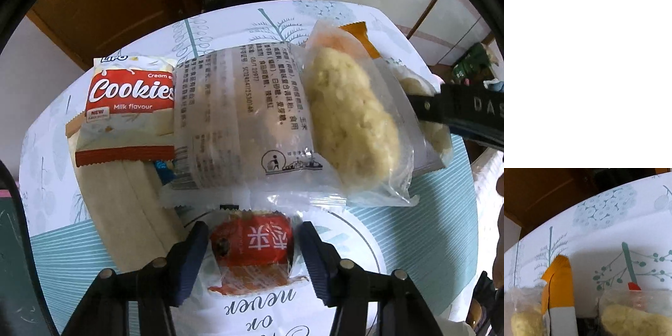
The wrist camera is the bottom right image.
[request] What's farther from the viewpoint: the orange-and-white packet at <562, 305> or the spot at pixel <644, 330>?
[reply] The orange-and-white packet at <562, 305>.
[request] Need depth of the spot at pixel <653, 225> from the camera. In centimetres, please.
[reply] Approximately 15.0 centimetres.
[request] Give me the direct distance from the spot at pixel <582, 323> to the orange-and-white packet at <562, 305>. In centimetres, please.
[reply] Approximately 4.3 centimetres.
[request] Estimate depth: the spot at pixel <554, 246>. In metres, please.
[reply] Approximately 0.211 metres.
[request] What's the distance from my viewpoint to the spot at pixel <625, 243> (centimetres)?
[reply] Approximately 15.6 centimetres.
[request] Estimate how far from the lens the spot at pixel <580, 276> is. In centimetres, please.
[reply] Approximately 16.7 centimetres.
